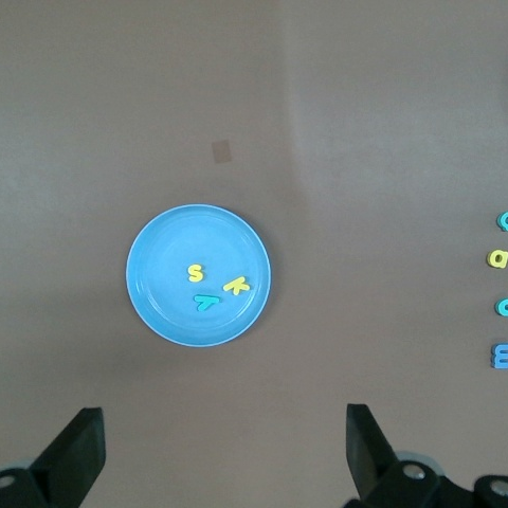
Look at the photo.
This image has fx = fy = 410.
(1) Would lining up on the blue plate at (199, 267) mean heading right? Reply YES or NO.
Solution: NO.
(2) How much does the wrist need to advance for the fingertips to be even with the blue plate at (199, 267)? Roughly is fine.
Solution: Approximately 16 inches.
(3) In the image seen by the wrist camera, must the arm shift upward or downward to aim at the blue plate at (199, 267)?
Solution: Up.
